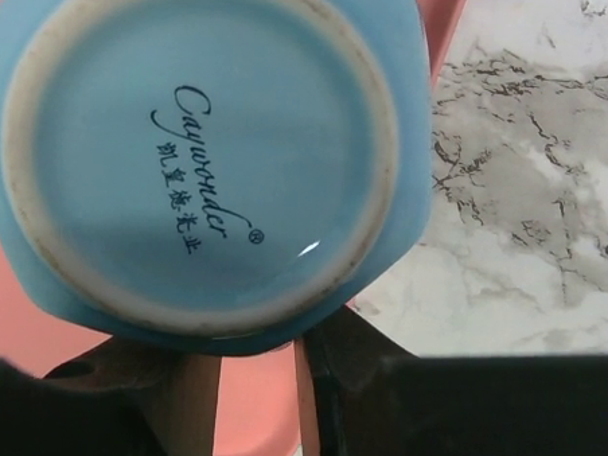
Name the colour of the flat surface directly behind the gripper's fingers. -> Pinkish coral
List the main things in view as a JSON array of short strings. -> ["ceramic item with a printed base", "pink surface", "marble-patterned surface", "black gripper fingers"]
Between the blue mug at (202, 143) and point (553, 119), how far is it? -> About 0.164 m.
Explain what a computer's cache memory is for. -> Cache memory keeps frequently used data close to the processor so it can be reached faster.
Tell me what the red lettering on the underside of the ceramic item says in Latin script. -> The lettering is dark rather than red, and it reads "Caywonder".
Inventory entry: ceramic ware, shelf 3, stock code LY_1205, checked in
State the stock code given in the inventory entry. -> The stock code is LY_1205.
